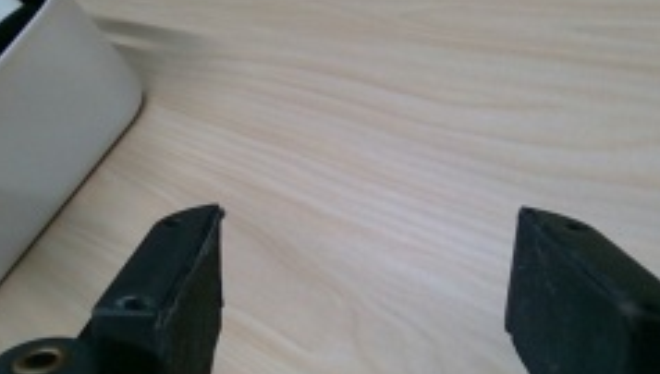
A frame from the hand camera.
For my depth test, please say which of point (611,15) and point (614,342) is the farther object. Answer: point (611,15)
Looking at this photo, would you say point (198,317) is nearer to the camera than point (617,142)? Answer: yes
Tell which is farther away: point (400,156) or point (126,42). Answer: point (126,42)
Is point (495,62) in excess of 70 cm from the lens? Answer: no
Distance from point (198,317) to point (614,342)? Give it in cm. Answer: 5.3 cm
Between point (495,62) and point (617,142), how far is it? Give it in cm. Answer: 7.7 cm
What's the distance between point (611,15) and point (126,42)? Give it in cm. Answer: 34.8 cm
